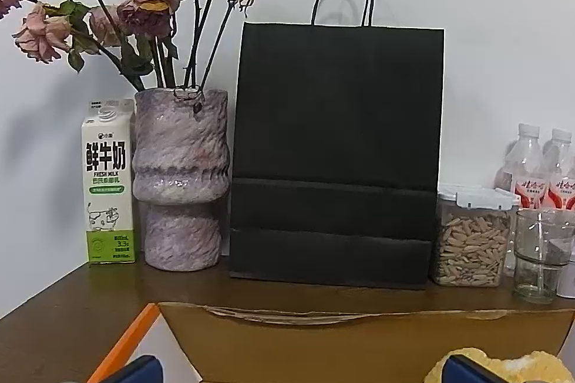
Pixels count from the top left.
With equal real widths, which would appear narrower in the image: the seed jar or the yellow plush toy?
The seed jar.
Assuming the seed jar and the yellow plush toy were identical in real size, which would cover fewer pixels, the yellow plush toy or the seed jar?
The seed jar.
Treating the image as a 2D array with row 0 at the bottom, is the yellow plush toy in a higher-numbered row than the seed jar?
No.
